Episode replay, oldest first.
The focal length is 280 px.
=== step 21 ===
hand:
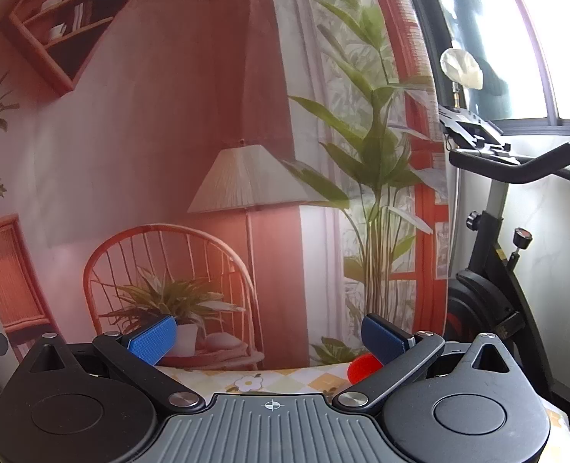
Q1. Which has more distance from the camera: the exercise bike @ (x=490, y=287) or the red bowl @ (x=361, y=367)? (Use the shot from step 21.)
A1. The exercise bike.

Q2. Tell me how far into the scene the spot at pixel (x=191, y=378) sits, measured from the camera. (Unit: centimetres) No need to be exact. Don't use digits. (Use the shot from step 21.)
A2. Fifty-three centimetres.

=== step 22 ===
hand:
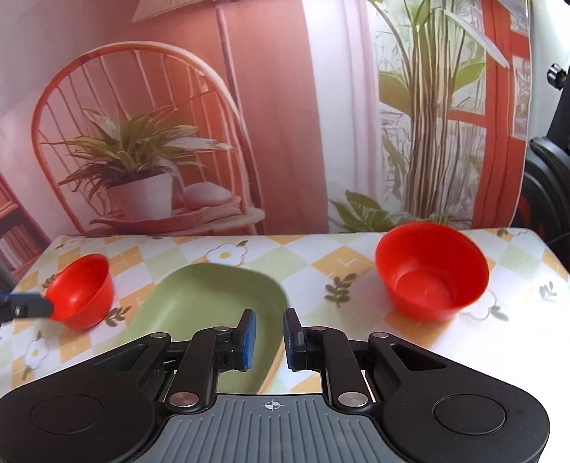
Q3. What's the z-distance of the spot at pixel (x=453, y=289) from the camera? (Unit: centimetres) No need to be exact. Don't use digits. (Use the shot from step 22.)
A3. Twenty-seven centimetres.

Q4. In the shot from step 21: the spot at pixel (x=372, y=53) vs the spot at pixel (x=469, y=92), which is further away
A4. The spot at pixel (x=469, y=92).

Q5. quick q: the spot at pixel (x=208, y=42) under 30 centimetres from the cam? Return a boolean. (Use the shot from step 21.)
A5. False

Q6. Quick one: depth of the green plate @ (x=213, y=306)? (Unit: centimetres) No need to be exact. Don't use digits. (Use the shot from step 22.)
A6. Twenty-nine centimetres.

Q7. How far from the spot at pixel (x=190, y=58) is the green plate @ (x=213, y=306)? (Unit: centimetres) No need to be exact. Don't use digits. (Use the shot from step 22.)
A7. Thirty-three centimetres.

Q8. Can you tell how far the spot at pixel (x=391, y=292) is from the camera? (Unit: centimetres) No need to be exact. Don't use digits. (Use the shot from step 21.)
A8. Sixty-seven centimetres.

